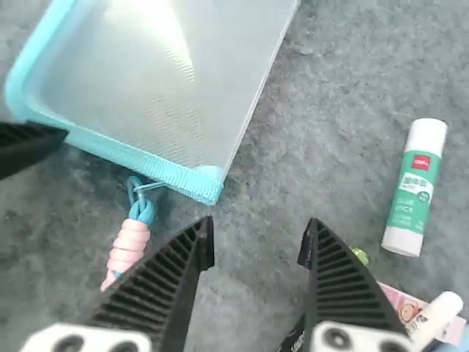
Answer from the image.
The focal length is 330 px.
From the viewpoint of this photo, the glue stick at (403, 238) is 18.2 centimetres away.
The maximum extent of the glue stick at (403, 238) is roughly 8.2 centimetres.
